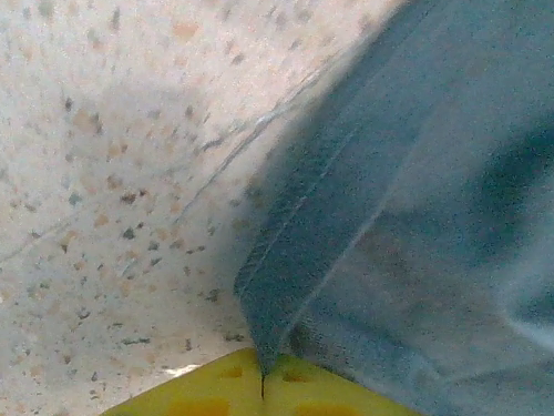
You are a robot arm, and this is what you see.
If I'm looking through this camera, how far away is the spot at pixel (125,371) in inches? 4.0
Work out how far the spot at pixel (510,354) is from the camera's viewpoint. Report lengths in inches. 4.8
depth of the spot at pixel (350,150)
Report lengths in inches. 4.3
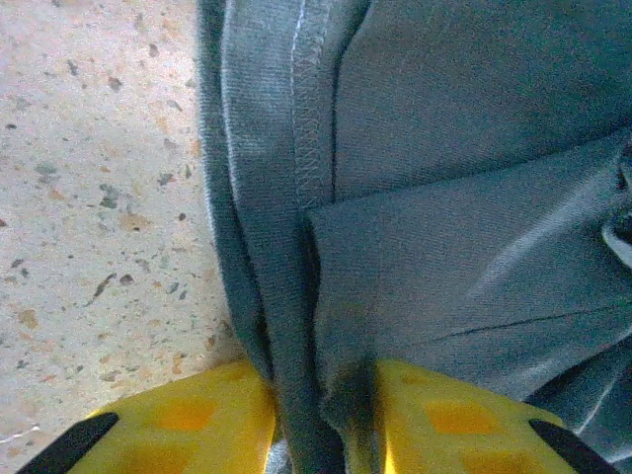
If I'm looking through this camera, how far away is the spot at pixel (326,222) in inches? 3.2
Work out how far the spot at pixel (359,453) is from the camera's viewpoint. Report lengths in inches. 3.5
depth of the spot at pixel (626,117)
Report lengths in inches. 4.7
